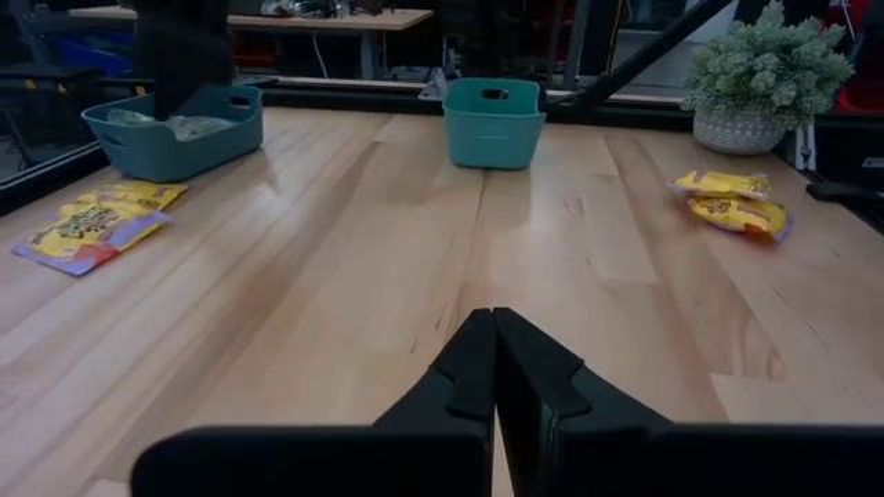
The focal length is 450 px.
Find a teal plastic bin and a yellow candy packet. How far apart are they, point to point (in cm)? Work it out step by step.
Teal plastic bin: at (495, 119), depth ~ 42.8 cm
Yellow candy packet: at (100, 228), depth ~ 34.4 cm
Difference in the image plane ~ 33.4 cm
Depth difference = 42.8 - 34.4 = 8.4 cm
Straight-line distance = sqrt(difference in the image plane**2 + depth difference**2) = sqrt(33.4**2 + 8.4**2) = 34.4 cm
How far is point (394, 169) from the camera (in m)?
0.46
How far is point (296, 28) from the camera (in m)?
2.16
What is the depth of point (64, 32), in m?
2.53
